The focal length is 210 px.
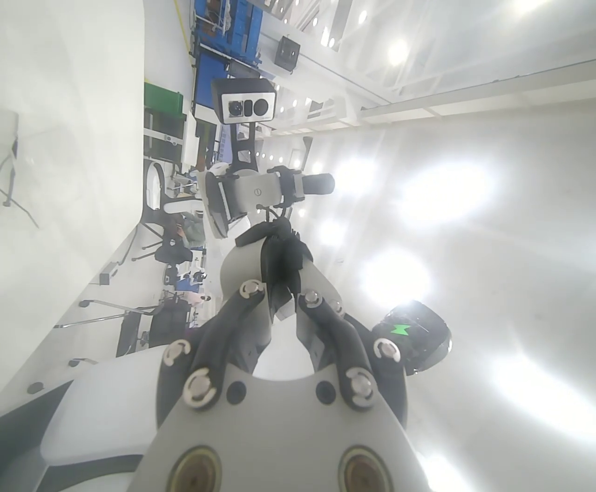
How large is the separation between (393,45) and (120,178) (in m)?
4.734

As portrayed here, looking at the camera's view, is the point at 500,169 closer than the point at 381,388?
No

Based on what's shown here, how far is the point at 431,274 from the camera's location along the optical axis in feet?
8.148

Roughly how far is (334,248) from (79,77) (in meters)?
4.257

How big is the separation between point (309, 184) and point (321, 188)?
0.048 feet

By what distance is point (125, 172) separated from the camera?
1.538ft

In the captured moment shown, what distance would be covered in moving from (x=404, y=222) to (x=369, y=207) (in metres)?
0.799

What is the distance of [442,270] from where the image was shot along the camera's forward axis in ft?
7.874

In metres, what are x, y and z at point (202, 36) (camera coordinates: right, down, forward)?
(-1.563, -3.871, 3.870)

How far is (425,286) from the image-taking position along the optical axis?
2491mm

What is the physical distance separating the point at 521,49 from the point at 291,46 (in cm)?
285.5

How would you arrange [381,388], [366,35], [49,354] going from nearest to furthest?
[381,388] → [49,354] → [366,35]

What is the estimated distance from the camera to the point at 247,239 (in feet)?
0.444

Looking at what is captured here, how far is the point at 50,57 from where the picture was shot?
0.224 meters

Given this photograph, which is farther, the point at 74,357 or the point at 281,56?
the point at 281,56

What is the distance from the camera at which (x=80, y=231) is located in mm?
322

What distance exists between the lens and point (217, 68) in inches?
164.17

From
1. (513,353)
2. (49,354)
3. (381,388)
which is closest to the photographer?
(381,388)

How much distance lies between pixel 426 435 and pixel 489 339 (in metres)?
1.399

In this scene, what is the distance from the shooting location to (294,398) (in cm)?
6.3

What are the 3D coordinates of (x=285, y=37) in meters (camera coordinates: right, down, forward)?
(-0.026, -3.291, 3.320)

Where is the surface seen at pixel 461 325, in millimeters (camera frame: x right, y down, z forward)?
(1834, 856, 2188)

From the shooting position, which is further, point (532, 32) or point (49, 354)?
point (532, 32)
